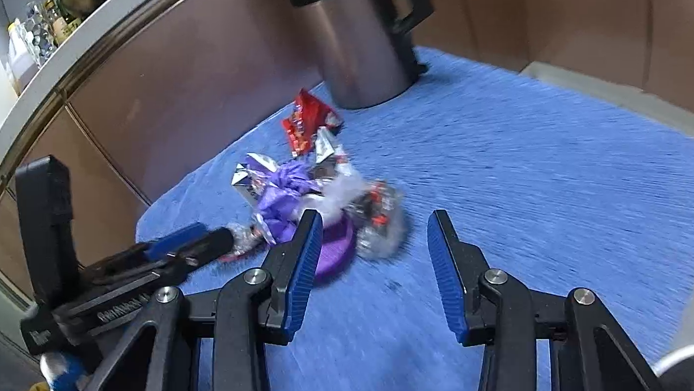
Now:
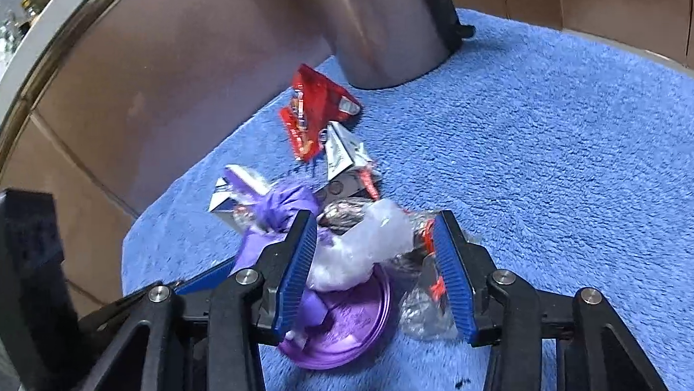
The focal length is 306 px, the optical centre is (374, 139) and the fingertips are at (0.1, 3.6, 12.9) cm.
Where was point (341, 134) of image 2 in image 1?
[327, 134]
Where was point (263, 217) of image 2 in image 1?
[274, 183]
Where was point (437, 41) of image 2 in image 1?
[399, 74]
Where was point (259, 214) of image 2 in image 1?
[271, 182]
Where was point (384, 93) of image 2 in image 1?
[359, 112]
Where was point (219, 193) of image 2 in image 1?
[238, 172]
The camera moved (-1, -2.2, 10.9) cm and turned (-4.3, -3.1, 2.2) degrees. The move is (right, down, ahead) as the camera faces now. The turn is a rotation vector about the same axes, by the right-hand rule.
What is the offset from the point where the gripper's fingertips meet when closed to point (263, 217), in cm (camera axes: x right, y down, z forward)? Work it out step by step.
Same point in image 1: (274, 183)
Lens distortion: small
Corrected for the turn = (274, 183) rotated by (4.3, 3.1, -2.2) degrees = (294, 163)
Shift in y = 163 - 217 = -54 px
Pixels from centre = 163 - 139 = 24 px
Depth = (focal length * move down - pixels from centre * move ahead) / shift = (306 * (-2.2) - 24 * 10.9) / (-54) = (-673.2 - 261.6) / (-54) = -934.8 / (-54) = 17.3 cm
Right of the camera ≈ -6.7 cm
Down from the camera ≈ 4.7 cm
Offset = (right, down, depth) - fingertips = (-6.7, 4.7, 17.3) - (0.1, 3.6, 12.9) = (-6.8, 1.1, 4.4) cm
Is that point where the fingertips would close? no
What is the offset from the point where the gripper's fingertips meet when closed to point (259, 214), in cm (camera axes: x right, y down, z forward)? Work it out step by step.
Same point in image 1: (271, 182)
Lens distortion: small
Corrected for the turn = (271, 182) rotated by (4.3, 3.1, -2.2) degrees = (291, 162)
Shift in y = 162 - 214 = -52 px
Pixels from centre = 162 - 139 = 23 px
Depth = (focal length * move down - pixels from centre * move ahead) / shift = (306 * (-2.2) - 23 * 10.9) / (-52) = (-673.2 - 250.7) / (-52) = -923.9 / (-52) = 17.8 cm
Right of the camera ≈ -7.2 cm
Down from the camera ≈ 4.7 cm
Offset = (right, down, depth) - fingertips = (-7.2, 4.7, 17.8) - (0.1, 3.6, 12.9) = (-7.3, 1.1, 4.9) cm
Is that point where the fingertips would close? no
